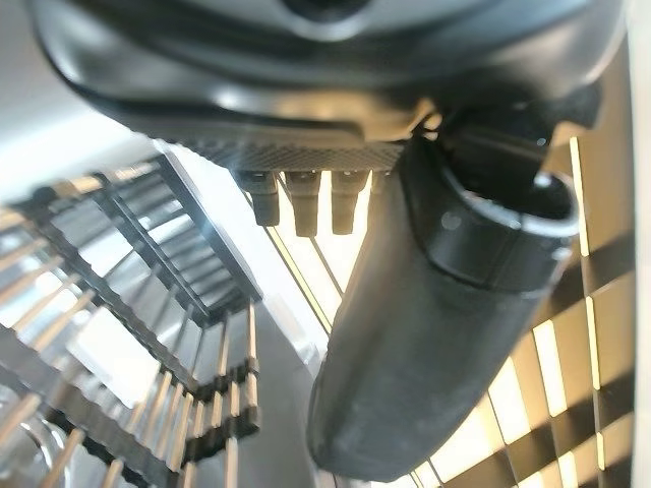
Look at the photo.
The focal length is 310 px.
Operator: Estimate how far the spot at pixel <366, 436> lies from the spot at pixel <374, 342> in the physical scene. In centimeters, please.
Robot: approximately 2.8 cm
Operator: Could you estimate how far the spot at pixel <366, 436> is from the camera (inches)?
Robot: approximately 2.9 in
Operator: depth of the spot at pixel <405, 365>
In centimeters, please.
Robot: approximately 6.1 cm
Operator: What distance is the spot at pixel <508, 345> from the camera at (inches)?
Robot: approximately 2.3 in
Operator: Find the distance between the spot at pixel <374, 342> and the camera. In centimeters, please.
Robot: approximately 6.2 cm
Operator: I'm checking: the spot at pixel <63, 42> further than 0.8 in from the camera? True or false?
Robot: true
